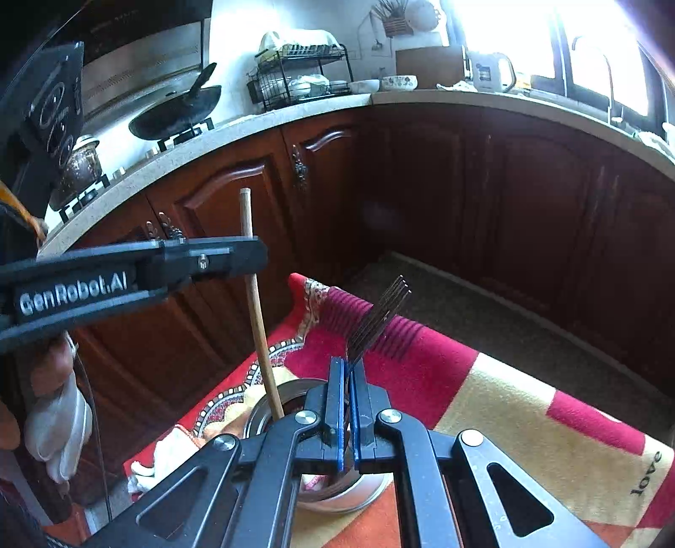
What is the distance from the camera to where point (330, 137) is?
2.369 ft

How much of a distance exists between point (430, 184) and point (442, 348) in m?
0.77

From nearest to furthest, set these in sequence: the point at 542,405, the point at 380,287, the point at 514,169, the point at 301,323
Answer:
the point at 542,405 → the point at 301,323 → the point at 514,169 → the point at 380,287

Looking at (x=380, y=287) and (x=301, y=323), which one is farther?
(x=380, y=287)

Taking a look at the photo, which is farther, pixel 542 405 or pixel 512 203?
pixel 512 203

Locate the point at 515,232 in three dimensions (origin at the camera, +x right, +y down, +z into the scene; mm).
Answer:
(578, -220, 696)

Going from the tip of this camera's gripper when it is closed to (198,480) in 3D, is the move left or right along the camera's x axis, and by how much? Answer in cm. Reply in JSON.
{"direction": "left", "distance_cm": 4.0}

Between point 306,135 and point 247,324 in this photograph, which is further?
point 247,324

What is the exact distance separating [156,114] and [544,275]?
4.310 ft

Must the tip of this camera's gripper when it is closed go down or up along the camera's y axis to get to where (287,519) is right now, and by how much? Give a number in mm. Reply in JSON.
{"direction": "down", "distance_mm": 18}

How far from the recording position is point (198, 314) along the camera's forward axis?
2.187 feet

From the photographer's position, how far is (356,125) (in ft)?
2.52

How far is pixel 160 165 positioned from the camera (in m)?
0.42

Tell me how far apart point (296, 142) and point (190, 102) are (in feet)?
1.15

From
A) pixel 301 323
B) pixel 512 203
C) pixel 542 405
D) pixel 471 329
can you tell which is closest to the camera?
pixel 542 405

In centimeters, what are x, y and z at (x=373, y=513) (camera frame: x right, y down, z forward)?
(3.2, 20.5, 18.6)

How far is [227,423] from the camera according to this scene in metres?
0.29

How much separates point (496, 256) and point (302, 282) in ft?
2.53

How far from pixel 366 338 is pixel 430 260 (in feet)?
3.47

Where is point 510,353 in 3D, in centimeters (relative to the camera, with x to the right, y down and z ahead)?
(60.8, 19.0, 77.0)

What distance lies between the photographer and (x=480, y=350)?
2.669ft

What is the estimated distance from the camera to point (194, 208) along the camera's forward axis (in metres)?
0.54

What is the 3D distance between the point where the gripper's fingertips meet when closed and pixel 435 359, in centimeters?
15.2

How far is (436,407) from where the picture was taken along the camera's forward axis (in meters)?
0.23

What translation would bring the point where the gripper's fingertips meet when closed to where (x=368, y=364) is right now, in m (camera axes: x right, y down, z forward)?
(0.031, 0.036, 0.154)

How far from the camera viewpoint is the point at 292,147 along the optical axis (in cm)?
65.3

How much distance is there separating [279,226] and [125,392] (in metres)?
0.71
